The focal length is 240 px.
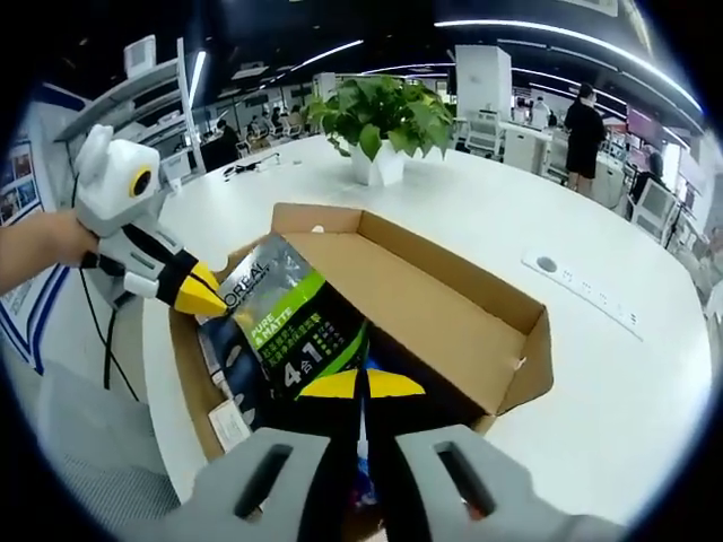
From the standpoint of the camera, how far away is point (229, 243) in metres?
0.456

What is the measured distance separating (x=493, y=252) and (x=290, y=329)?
1.112ft

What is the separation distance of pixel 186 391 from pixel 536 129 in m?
5.675

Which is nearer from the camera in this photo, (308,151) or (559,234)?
(559,234)

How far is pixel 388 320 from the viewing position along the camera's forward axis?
0.174 m

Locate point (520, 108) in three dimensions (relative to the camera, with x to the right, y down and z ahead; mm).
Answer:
(3514, -3510, 3512)

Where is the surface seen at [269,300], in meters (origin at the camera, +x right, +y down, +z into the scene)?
(-0.072, 0.026, 0.174)

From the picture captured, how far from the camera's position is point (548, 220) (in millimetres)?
423

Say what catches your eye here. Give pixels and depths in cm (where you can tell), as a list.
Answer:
- plant (383, 119): 45.1 cm
- pouch (296, 328): 15.8 cm
- box (452, 305): 23.4 cm
- white table (633, 373)

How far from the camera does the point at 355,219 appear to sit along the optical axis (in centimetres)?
36.8

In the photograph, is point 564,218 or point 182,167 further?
point 182,167

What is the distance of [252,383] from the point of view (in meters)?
0.147

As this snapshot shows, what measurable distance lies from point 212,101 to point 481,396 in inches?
284.67

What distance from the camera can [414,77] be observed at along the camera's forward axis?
4661 mm

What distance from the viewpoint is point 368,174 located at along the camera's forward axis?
0.582 meters

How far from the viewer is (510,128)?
2.089 meters

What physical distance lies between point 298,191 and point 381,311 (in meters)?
0.554

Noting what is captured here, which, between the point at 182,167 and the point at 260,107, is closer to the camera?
the point at 182,167
